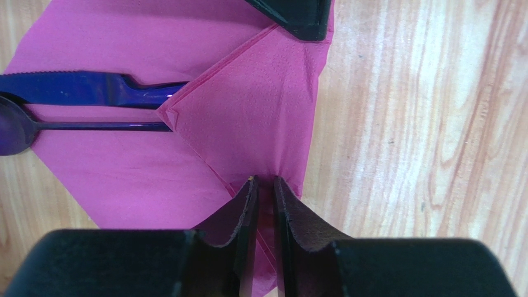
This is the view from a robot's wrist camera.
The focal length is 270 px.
- If a person nudged the napkin located at [149, 180] into line with the gripper, toward which side of the image would they nudge it?
- right
- In the photo, is the napkin located at [149, 180] further right or further left than the spoon located at [21, 128]?
- right
- From the napkin located at [149, 180], which vertical direction in the image leads to the spoon located at [21, 128]? Say up or down.
- up
- Will the fingertips go beyond the spoon located at [21, 128] if the gripper is pushed forward 40 millimetres? Reply YES or NO.
- YES
